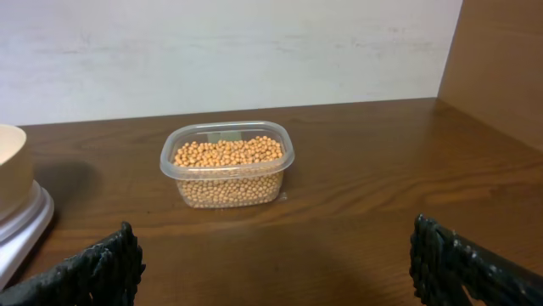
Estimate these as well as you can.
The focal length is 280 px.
Question: Approach-axis distance from fingertips to the scale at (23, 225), please. No need to be exact.
Answer: 16 cm

Question: Is the scale positioned to the left or right of the gripper in this frame?
Answer: left

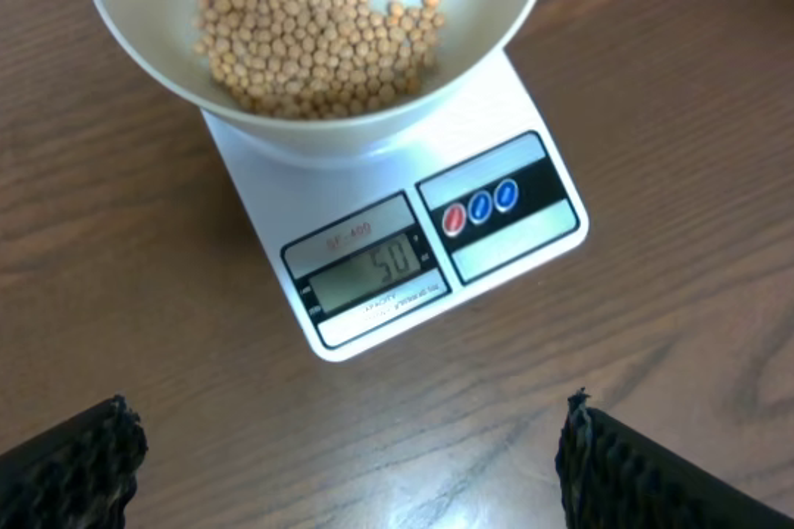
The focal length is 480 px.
Question: Approach-axis distance from fingertips to the scale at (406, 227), please. No need to be exact.
Answer: 15 cm

Question: Is the scale positioned to the left or right of the gripper in this frame?
Answer: right

